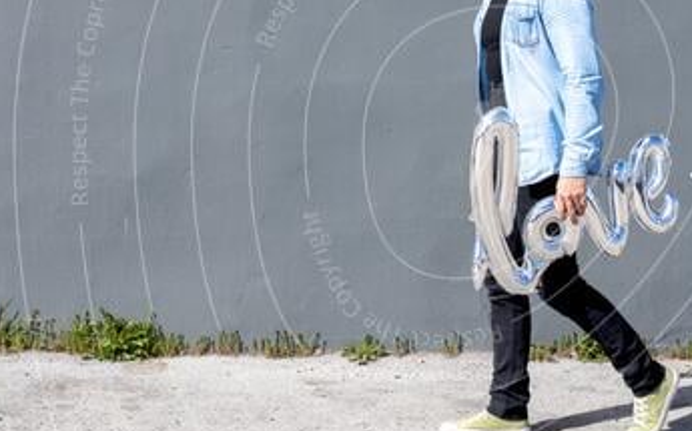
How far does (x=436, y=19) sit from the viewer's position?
837 cm

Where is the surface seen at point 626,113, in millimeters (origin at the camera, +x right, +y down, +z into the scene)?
(1138, -415, 8390)

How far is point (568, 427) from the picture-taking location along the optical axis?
739 centimetres

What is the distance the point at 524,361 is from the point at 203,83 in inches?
78.7

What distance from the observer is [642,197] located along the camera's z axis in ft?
24.2

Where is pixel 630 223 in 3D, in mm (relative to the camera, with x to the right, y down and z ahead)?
(1118, 32, 8123)

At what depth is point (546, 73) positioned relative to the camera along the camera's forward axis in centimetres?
689

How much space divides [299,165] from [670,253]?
1.55 metres

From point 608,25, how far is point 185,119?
175cm

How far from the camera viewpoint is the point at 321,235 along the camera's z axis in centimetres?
847

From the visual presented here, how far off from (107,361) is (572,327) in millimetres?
1862

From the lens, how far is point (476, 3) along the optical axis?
8364mm

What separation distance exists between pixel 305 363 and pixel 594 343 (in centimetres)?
116

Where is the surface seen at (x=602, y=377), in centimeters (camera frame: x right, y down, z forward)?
(100, 63, 804)

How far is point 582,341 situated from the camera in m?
8.31

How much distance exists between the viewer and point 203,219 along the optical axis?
851cm

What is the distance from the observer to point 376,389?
7.96m
